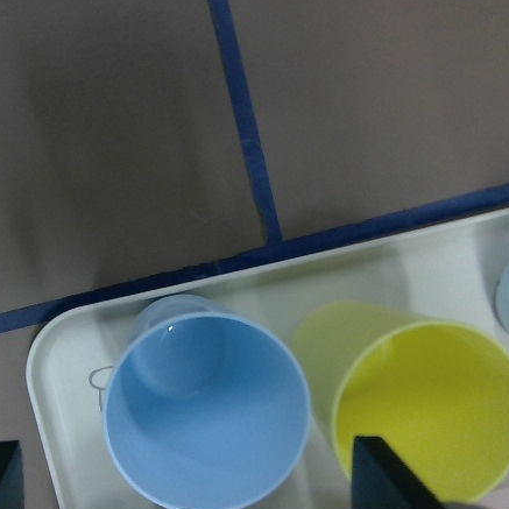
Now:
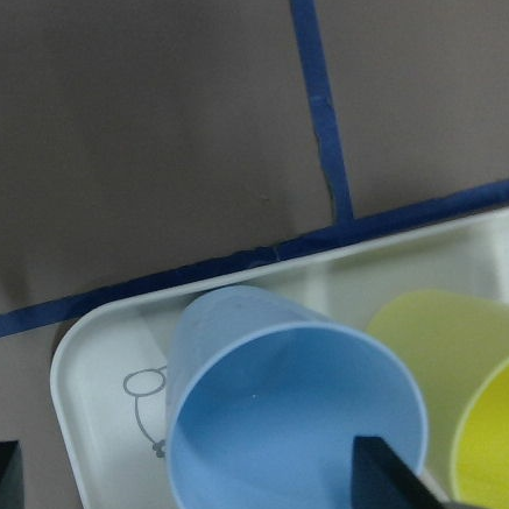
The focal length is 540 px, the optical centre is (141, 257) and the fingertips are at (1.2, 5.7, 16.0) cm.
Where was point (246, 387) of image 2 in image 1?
[191, 384]
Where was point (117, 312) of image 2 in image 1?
[82, 316]
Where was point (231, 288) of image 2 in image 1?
[177, 296]
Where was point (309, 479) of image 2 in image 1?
[231, 454]
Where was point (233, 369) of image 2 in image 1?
[179, 368]
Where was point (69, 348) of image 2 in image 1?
[42, 347]
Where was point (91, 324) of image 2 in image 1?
[61, 326]
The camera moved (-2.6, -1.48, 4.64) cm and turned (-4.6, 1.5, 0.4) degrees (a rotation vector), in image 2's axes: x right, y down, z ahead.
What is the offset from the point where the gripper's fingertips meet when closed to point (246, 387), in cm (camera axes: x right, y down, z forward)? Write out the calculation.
In image 1: (191, 384)
Lens distortion: small
With the camera's turn undone = (191, 384) rotated by (4.6, -1.5, -0.4) degrees = (177, 338)
Disparity in x = 177 − 246 = -69 px
Pixels from centre = 177 − 141 = 36 px
Depth = (focal length × move right − pixels from centre × move ahead) / disparity = (540 × (-2.6) − 36 × 4.64) / (-69) = (-1404 − 167.04) / (-69) = -1571.04 / (-69) = 22.8 cm
Right of the camera = (x − centre x) × depth / focal length = (246 − 141) × 22.8 / 540 = 4.4 cm
Down from the camera = (y − centre y) × depth / focal length = (387 − 257) × 22.8 / 540 = 5.5 cm
From the fingertips = (right, down, depth) − fingertips = (4.4, 5.5, 22.8) − (1.2, 5.7, 16.0) = (3.2, -0.2, 6.8) cm
If I closed now, would that point be between the fingertips? no
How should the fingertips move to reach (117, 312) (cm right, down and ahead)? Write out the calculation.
In image 1: (82, 316)
Lens distortion: small
With the camera's turn undone = (82, 316) rotated by (4.6, -1.5, -0.4) degrees = (68, 273)
Disparity in x = 68 − 117 = -49 px
Pixels from centre = 68 − 141 = -73 px
Depth = (focal length × move right − pixels from centre × move ahead) / disparity = (540 × (-2.6) − (-73) × 4.64) / (-49) = (-1404 − (-338.72)) / (-49) = -1065.28 / (-49) = 21.7 cm
Right of the camera = (x − centre x) × depth / focal length = (117 − 141) × 21.7 / 540 = -1.0 cm
Down from the camera = (y − centre y) × depth / focal length = (312 − 257) × 21.7 / 540 = 2.2 cm
From the fingertips = (right, down, depth) − fingertips = (-1.0, 2.2, 21.7) − (1.2, 5.7, 16.0) = (-2.2, -3.5, 5.7) cm
If I closed now, would that point be between the fingertips? no
